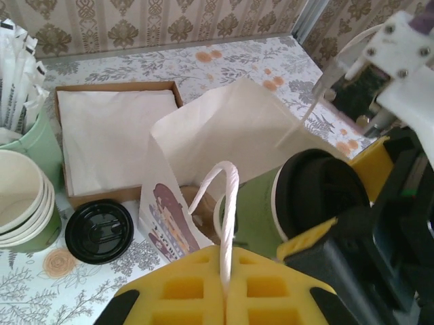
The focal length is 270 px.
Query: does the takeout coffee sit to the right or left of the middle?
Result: right
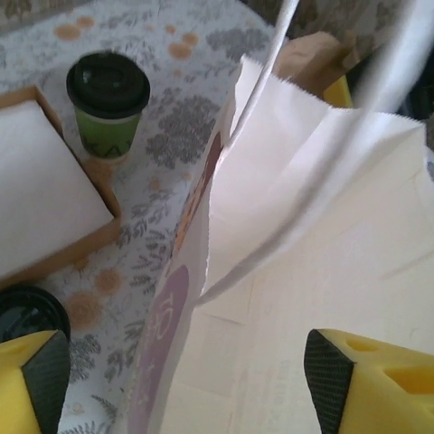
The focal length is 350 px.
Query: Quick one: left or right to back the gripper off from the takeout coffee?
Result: right
